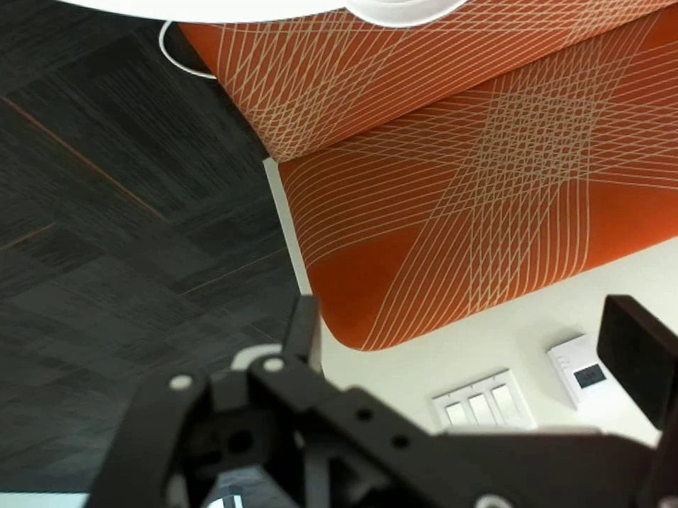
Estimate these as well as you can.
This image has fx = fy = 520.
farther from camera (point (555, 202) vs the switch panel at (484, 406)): The switch panel at (484, 406).
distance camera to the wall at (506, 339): 96.4 centimetres.
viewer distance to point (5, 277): 161.2 centimetres.
